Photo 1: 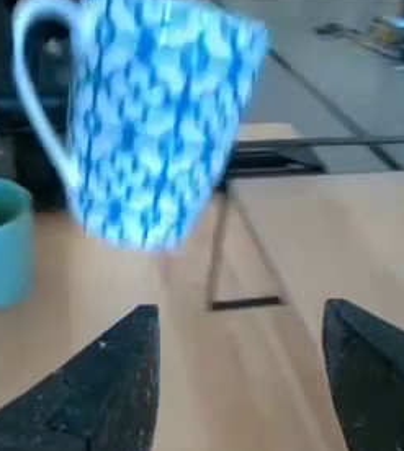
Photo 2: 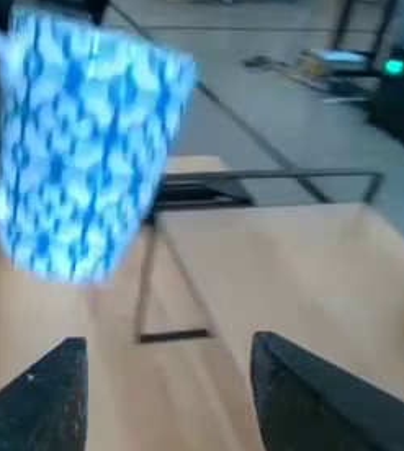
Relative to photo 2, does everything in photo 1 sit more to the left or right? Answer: right
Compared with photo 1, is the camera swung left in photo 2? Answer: no
